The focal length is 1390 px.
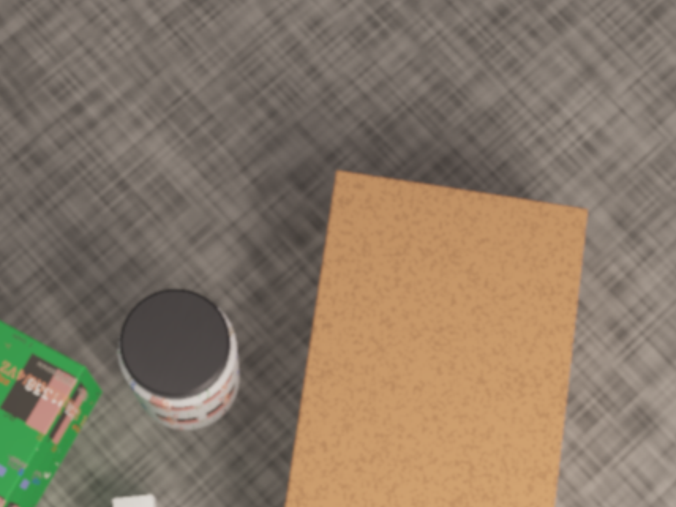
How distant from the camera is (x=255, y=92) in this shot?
3.091 ft

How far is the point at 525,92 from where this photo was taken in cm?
95.2

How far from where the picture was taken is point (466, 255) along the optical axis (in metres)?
0.847

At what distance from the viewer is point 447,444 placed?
0.815 m

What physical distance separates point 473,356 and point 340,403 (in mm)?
85

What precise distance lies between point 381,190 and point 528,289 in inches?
4.27

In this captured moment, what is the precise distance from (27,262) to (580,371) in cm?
36.8

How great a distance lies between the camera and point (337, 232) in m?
0.846

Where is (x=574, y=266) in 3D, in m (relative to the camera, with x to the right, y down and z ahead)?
(0.144, 0.008, 0.848)

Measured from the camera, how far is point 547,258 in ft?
2.784

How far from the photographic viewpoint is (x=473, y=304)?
83.9cm

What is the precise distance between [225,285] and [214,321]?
0.129m

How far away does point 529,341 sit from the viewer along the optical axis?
0.834m

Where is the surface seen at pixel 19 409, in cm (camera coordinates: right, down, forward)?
(-18.2, 8.9, 78.9)
